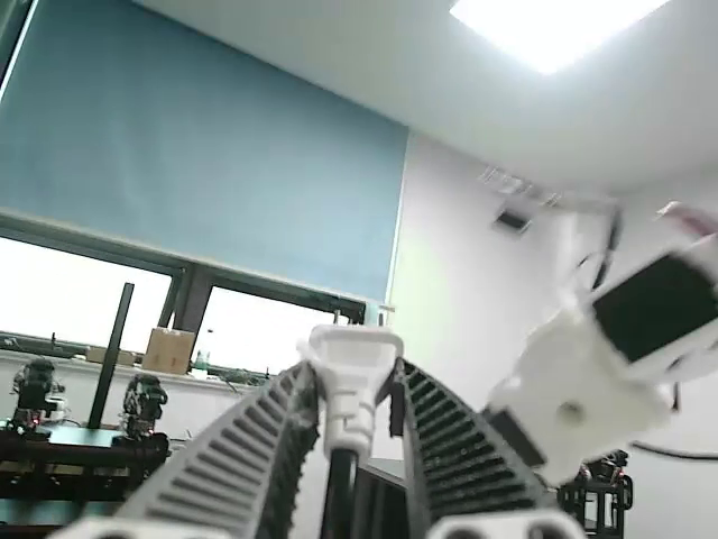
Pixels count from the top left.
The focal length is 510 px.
| the point at 71,262 camera range (centimeters) | 171 |
| the white two-prong plug @ 350,376 camera range (centimeters) | 12 |
| the point at 93,357 camera range (centimeters) | 170 |
| the point at 171,295 camera range (centimeters) | 181 |
| the point at 148,292 camera range (centimeters) | 181 |
